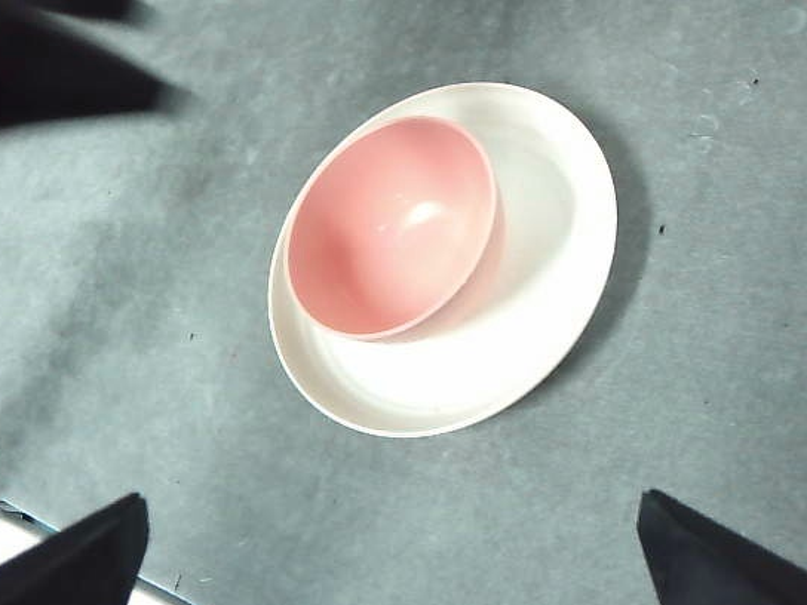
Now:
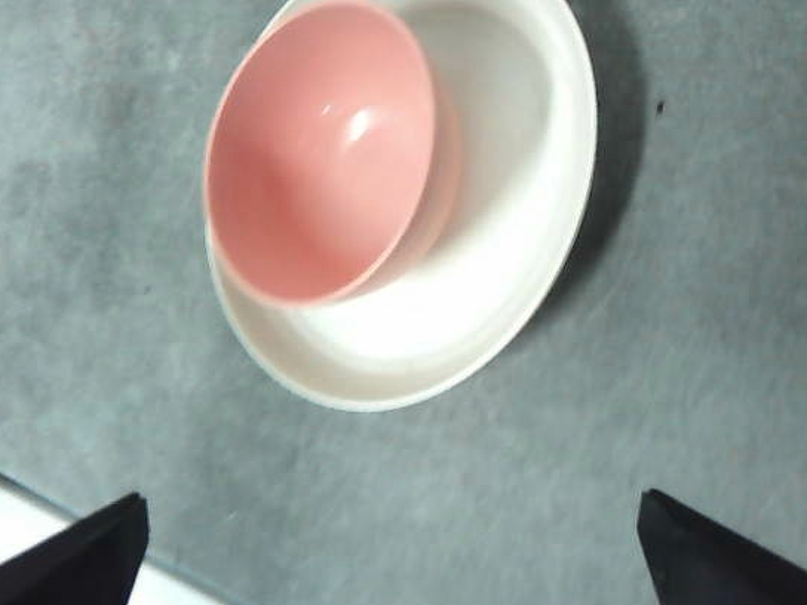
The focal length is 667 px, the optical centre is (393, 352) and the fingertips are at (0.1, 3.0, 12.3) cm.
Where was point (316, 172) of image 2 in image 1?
[376, 245]
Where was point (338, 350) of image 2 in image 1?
[372, 393]
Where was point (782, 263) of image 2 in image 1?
[753, 349]
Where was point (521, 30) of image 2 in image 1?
[555, 162]
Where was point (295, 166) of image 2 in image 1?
[359, 238]
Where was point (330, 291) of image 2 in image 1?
[383, 330]
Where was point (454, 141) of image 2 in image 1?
[500, 232]
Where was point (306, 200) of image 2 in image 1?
[363, 265]
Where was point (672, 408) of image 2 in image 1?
[663, 457]
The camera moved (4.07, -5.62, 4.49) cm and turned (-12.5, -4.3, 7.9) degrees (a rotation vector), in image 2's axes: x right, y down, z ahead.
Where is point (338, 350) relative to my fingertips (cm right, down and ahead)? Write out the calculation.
Match in image 1: (372, 393)
Lens distortion: small
Corrected for the turn = (372, 393) rotated by (12.5, 4.3, -7.9) degrees = (418, 246)
Shift in y = 246 - 350 = -104 px
Pixels from centre = 246 - 352 = -106 px
Depth = (focal length · move down - pixels from centre · move ahead) / shift = (667 · (-5.62) - (-106) · 4.49) / (-104) = (-3748.54 - (-475.94)) / (-104) = -3272.6 / (-104) = 31.5 cm
Right of the camera = (x - centre x) · depth / focal length = (338 - 393) · 31.5 / 667 = -2.6 cm
Down from the camera = (y - centre y) · depth / focal length = (350 - 352) · 31.5 / 667 = -0.1 cm
From the fingertips = (right, down, depth) - fingertips = (-2.6, -0.1, 31.5) - (0.1, 3.0, 12.3) = (-2.7, -3.1, 19.2) cm
Is that point where the fingertips would close? no
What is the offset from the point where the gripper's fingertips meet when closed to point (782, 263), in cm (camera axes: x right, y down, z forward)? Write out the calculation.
Match in image 1: (753, 349)
Lens distortion: small
Corrected for the turn = (753, 349) rotated by (12.5, 4.3, -7.9) degrees = (820, 140)
Shift in y = 140 - 263 = -123 px
Pixels from centre = 140 - 352 = -212 px
Depth = (focal length · move down - pixels from centre · move ahead) / shift = (667 · (-5.62) - (-212) · 4.49) / (-123) = (-3748.54 - (-951.88)) / (-123) = -2796.66 / (-123) = 22.7 cm
Right of the camera = (x - centre x) · depth / focal length = (782 - 393) · 22.7 / 667 = 13.2 cm
Down from the camera = (y - centre y) · depth / focal length = (263 - 352) · 22.7 / 667 = -3.0 cm
From the fingertips = (right, down, depth) - fingertips = (13.2, -3.0, 22.7) - (0.1, 3.0, 12.3) = (13.1, -6.0, 10.4) cm
Is that point where the fingertips would close? no
